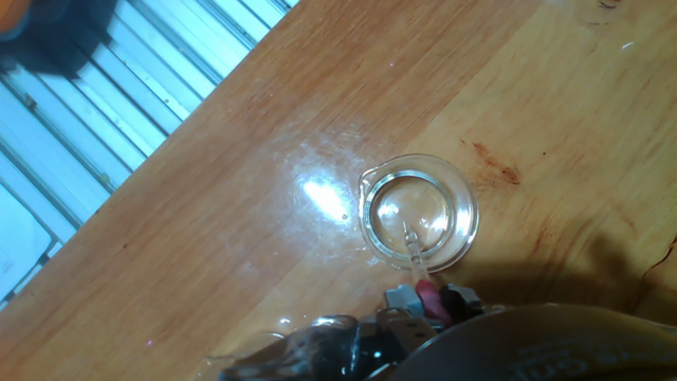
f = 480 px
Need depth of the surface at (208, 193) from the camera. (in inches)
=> 17.0 in
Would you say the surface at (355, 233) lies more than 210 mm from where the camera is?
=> Yes
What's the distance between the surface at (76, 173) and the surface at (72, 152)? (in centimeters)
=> 1.9 cm
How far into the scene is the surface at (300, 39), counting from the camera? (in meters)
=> 0.438 m
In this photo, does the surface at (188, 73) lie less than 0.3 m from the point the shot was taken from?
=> No
